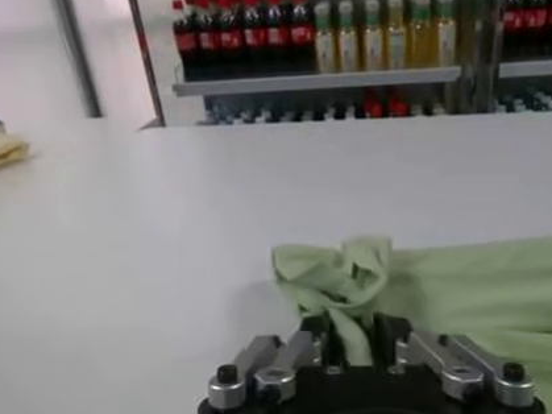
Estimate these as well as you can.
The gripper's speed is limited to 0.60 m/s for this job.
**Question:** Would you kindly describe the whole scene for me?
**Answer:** A gripper at the bottom of the view is holding a bunched part of a light green cloth over a plain white surface. Behind the surface, rows of bottles stand on shelves, some dark with red caps and others yellowish. A pale yellow item is partly visible at the left edge.

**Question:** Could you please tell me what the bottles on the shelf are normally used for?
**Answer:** Holding drinks

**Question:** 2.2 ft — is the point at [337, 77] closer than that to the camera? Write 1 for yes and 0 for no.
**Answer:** 0

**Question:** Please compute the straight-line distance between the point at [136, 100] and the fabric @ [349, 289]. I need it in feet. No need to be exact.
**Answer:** around 7 ft

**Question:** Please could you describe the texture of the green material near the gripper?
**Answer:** It is bunched up with soft folds and creases where it is gripped, and smoother toward the right.

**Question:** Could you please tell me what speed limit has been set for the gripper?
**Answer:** The gripper's speed limit is 0.60 m/s.

